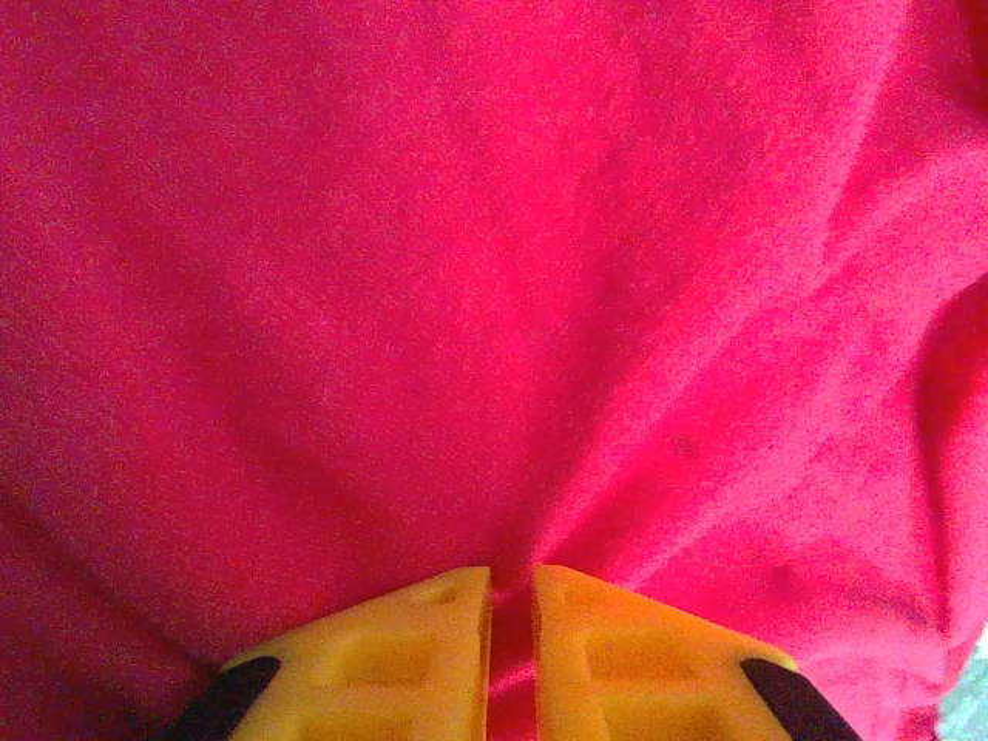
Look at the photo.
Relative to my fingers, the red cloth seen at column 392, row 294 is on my left.
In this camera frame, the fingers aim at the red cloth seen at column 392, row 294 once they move up.
